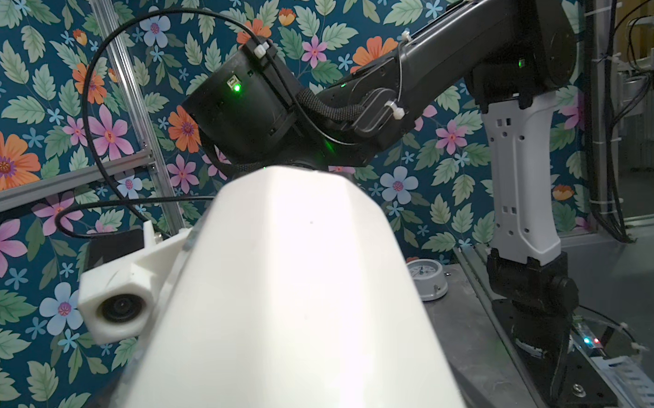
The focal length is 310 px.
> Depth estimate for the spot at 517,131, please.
approximately 38.6 cm
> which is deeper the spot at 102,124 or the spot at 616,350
the spot at 102,124
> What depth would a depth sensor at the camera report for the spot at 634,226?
approximately 69.9 cm
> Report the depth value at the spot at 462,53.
approximately 31.7 cm
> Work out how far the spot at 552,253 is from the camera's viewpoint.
approximately 42.3 cm
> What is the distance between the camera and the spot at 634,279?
approximately 59.0 cm
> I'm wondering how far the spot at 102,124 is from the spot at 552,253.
approximately 88.6 cm
